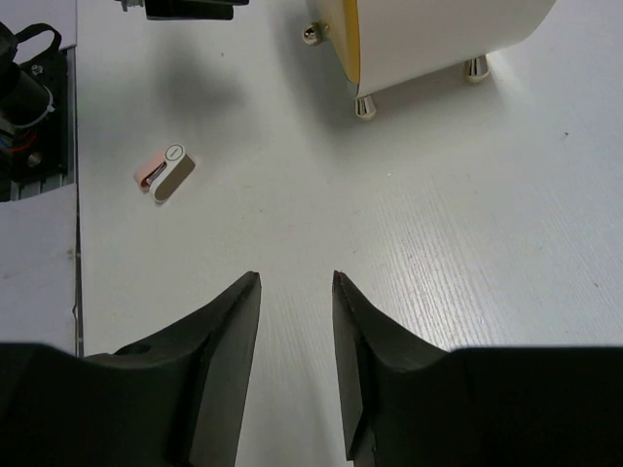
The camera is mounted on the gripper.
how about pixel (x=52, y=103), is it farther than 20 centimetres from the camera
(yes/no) Yes
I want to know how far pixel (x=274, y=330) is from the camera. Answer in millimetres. Its depth is about 360 millimetres.
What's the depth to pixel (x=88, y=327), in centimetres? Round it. About 39 centimetres.
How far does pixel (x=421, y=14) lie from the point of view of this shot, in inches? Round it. Its depth is about 11 inches.
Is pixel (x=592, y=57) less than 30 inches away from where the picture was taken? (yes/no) Yes
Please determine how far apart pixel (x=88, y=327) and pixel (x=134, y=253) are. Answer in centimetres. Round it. About 9 centimetres apart.
